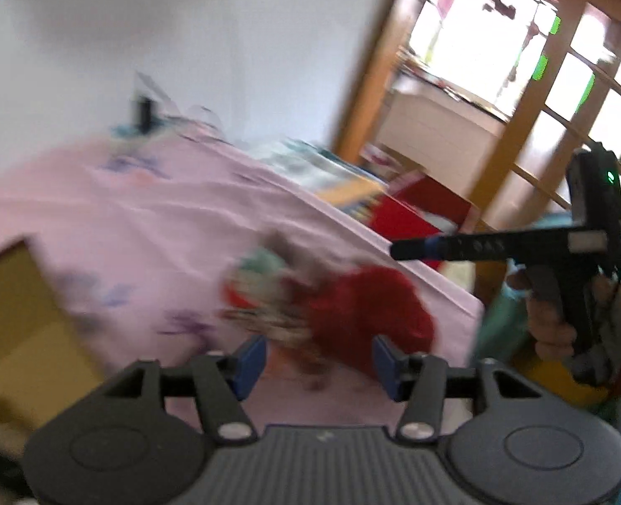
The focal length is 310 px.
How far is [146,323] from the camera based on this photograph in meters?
0.27

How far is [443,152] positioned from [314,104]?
1.47 m

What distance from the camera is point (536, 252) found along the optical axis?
13.6 cm

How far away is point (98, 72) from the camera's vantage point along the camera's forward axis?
1.425ft

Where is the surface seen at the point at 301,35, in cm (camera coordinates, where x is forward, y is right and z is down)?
(84.2, -3.8, -71.1)

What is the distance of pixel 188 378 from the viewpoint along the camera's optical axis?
3.24 inches

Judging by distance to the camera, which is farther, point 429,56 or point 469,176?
point 469,176

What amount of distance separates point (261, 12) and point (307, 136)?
0.63 meters

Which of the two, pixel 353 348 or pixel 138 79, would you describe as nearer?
pixel 353 348

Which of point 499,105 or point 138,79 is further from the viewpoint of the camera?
point 499,105

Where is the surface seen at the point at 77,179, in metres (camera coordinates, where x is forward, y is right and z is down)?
(0.405, -0.392, -0.125)

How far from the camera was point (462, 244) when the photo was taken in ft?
0.53

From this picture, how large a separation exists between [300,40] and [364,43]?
0.46 metres

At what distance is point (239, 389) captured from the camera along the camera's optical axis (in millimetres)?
94

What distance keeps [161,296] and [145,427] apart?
27.9 cm

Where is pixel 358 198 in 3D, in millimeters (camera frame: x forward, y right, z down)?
(765, 119, -136)

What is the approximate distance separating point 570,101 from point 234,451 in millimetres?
1752

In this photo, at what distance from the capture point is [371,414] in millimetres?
262

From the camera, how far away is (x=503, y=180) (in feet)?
4.00

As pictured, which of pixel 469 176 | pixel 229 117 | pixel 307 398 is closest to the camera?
pixel 307 398

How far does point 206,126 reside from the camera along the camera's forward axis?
0.67m

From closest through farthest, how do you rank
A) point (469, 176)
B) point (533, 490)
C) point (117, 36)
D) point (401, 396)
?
point (533, 490)
point (401, 396)
point (117, 36)
point (469, 176)

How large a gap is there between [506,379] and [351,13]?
1.30 m
